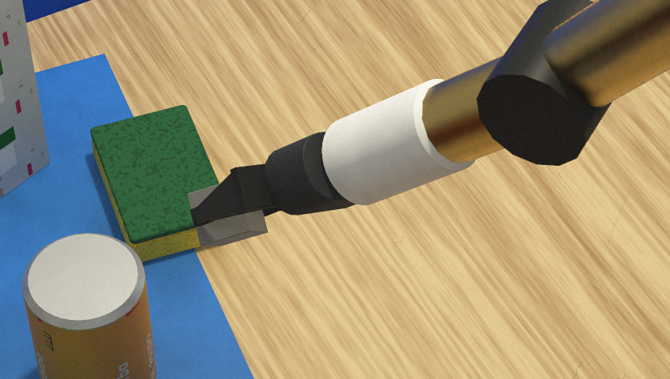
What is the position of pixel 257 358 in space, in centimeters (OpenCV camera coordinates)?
(-5.1, 11.1, 115.3)

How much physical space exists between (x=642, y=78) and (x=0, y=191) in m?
0.600

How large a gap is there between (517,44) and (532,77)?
0.105 ft

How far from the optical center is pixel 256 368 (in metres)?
1.148

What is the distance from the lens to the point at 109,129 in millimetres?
1246

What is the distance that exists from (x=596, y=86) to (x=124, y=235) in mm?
510

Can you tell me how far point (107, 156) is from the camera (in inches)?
48.41

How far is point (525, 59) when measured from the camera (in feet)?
2.621

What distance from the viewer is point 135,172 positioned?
48.04 inches

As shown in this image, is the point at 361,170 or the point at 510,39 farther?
the point at 510,39

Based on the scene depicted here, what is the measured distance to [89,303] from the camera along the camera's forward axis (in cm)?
104.3

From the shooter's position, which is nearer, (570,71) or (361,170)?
(570,71)

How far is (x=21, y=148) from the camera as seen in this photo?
1226 mm

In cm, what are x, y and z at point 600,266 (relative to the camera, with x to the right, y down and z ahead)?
(18.3, 5.3, 120.6)

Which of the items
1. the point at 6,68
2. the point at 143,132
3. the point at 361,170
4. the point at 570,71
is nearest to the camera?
the point at 570,71

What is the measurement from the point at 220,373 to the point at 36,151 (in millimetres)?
224

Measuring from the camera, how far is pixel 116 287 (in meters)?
1.051

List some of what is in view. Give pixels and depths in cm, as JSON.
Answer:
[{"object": "can", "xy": [89, 309], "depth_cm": 104.0}]
